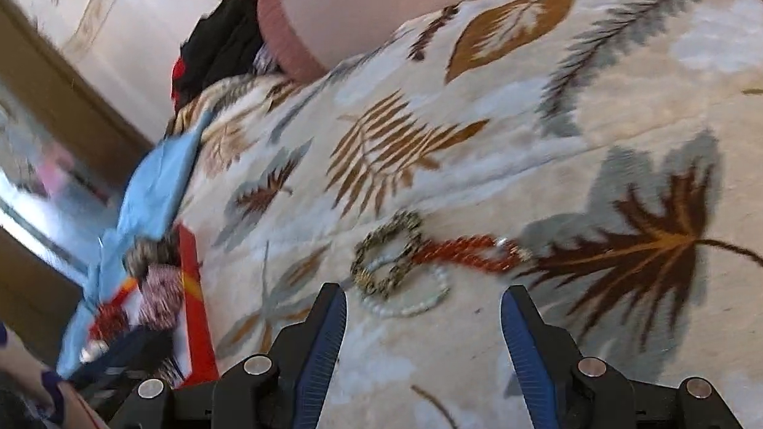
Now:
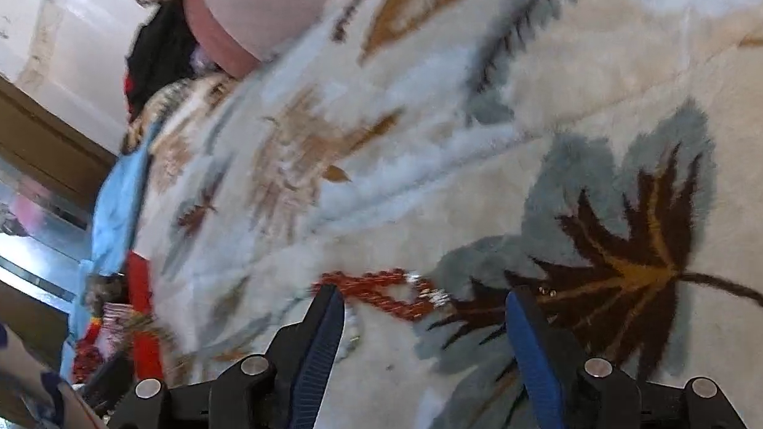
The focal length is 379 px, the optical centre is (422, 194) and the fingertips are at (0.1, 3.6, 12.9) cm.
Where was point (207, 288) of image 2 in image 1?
[278, 256]
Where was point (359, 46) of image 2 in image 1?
[441, 67]
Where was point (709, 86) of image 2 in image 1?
[721, 120]
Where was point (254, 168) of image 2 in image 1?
[334, 157]
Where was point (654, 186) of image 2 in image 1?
[680, 183]
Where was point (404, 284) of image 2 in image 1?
[493, 246]
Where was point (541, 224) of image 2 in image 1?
[601, 206]
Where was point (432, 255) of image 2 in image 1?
[518, 225]
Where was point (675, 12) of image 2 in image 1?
[701, 67]
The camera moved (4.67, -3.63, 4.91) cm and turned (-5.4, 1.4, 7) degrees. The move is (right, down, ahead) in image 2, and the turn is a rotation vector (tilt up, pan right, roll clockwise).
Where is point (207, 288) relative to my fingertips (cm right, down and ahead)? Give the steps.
In image 1: (278, 256)
Lens distortion: too large to triangulate
Depth by eye ~ 26.5 cm
Right of the camera ~ -17.5 cm
Down from the camera ~ 7.7 cm
Offset = (right, down, depth) - fingertips = (-17.5, 7.7, 26.5) - (0.1, 3.6, 12.9) = (-17.6, 4.1, 13.6) cm
Is that point where the fingertips would close? no
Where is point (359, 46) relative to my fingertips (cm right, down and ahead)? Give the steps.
In image 1: (441, 67)
Lens distortion: too large to triangulate
Depth by eye ~ 30.2 cm
Right of the camera ~ -5.4 cm
Down from the camera ~ -12.6 cm
Offset = (right, down, depth) - fingertips = (-5.4, -12.6, 30.2) - (0.1, 3.6, 12.9) = (-5.5, -16.2, 17.3) cm
Is that point where the fingertips would close? no
